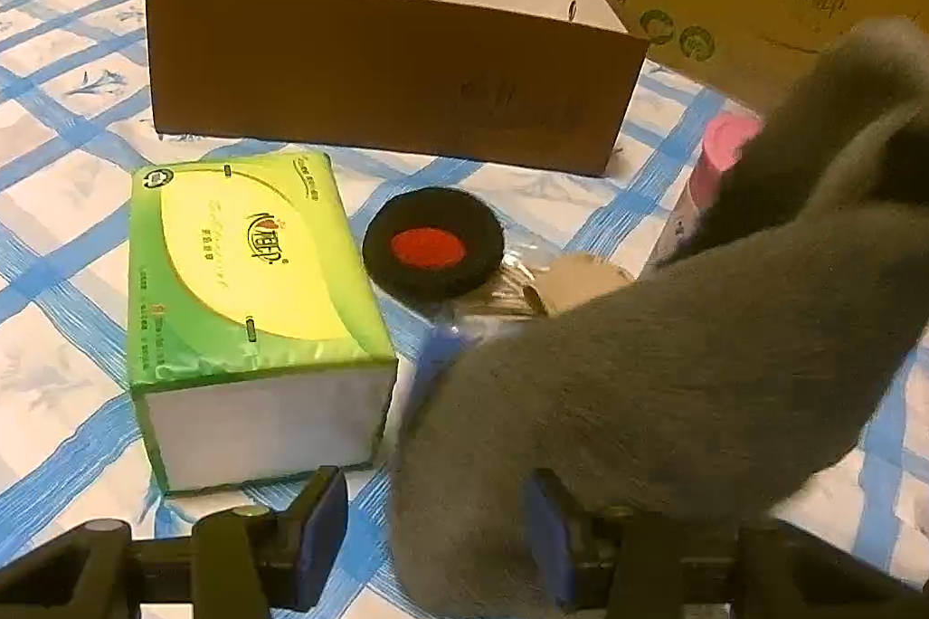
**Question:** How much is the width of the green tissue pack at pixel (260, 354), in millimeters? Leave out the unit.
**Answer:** 95

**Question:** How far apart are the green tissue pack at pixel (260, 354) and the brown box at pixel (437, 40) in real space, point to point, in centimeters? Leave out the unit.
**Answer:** 27.1

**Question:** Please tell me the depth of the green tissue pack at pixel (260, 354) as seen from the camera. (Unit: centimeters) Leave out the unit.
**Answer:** 23.0

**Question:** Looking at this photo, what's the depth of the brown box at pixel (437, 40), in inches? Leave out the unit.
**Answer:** 16.2

